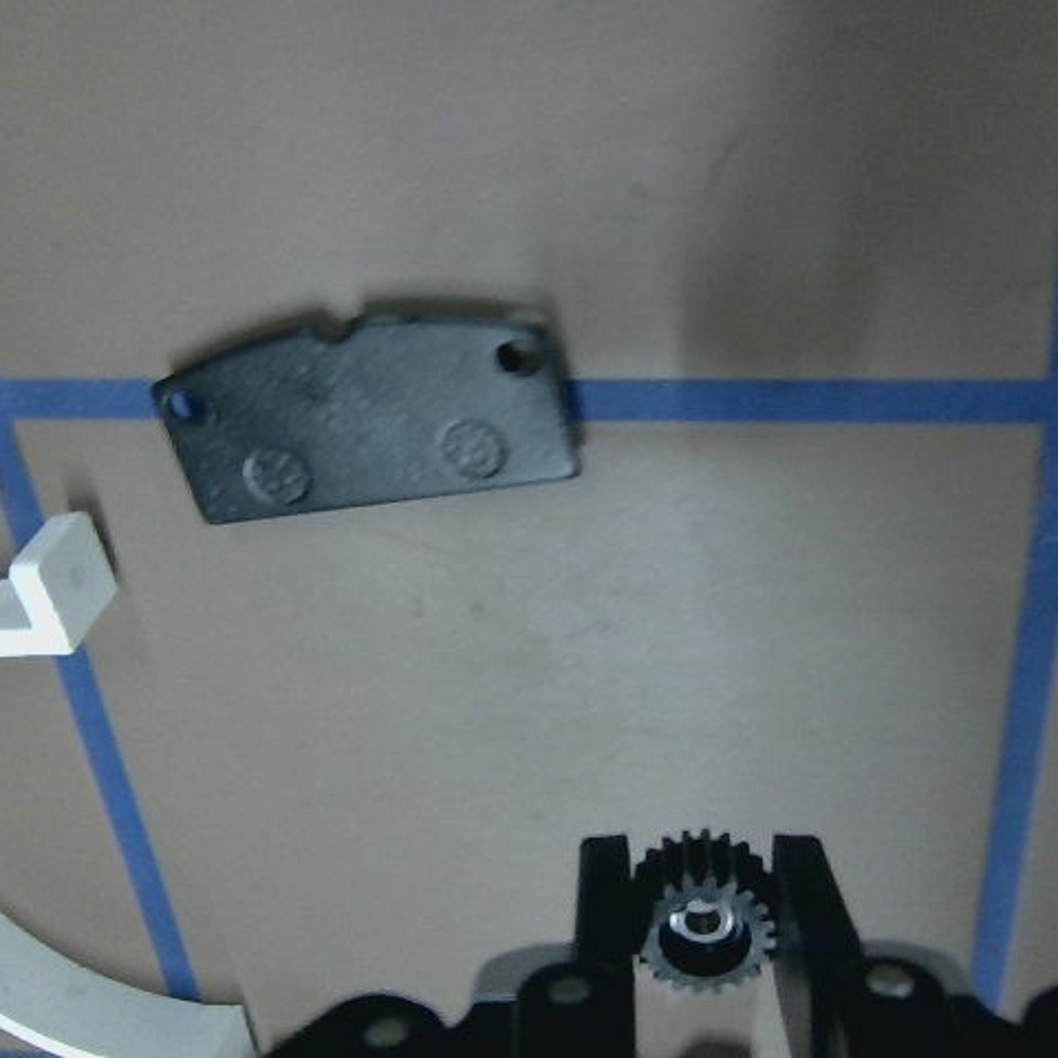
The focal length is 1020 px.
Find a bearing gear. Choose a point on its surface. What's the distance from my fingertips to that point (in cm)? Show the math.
Where the fingertips would meet: pixel (700, 899), depth: about 16.0 cm
Bearing gear: pixel (710, 937), depth: about 15.3 cm
Forward = object depth - fingertip depth = 15.3 - 16.0 = -0.7 cm
Right of the fingertips: about 0.1 cm
Down from the fingertips: about 0.3 cm
Straight-line distance = sqrt(forward^2 + right^2 + down^2) = sqrt((-0.7)^2 + 0.1^2 + 0.3^2) = 0.8 cm
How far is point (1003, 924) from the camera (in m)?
0.280
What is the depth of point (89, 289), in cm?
22.2
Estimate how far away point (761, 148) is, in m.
0.198
